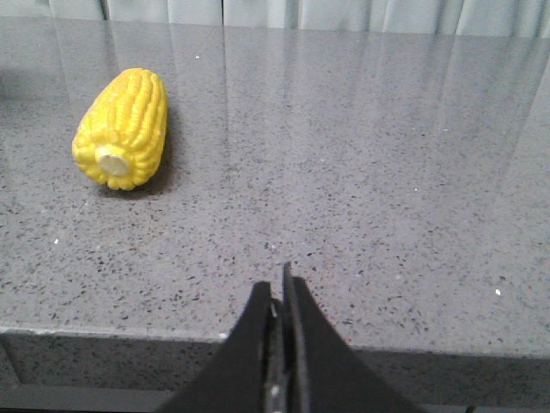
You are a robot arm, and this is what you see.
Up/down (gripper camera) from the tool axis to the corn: up
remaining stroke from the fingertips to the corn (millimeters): 145
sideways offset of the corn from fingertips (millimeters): 93 to the left
